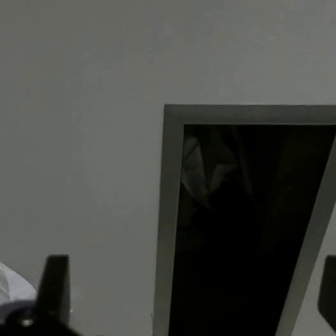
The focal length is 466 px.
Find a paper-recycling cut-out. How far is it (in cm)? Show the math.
Pixel: (243, 245)
Endpoints: (157, 228), (324, 236)
Span in pixels = sqrt((324 - 157)^2 + (236 - 228)^2) = 167 px
True span ≈ 16.2 cm
Depth = focal length * true span / span in pixels = 466 * 16.2 / 167 = 45.2 cm
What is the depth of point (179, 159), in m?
0.41
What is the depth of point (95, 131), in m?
0.40
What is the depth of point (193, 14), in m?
0.34
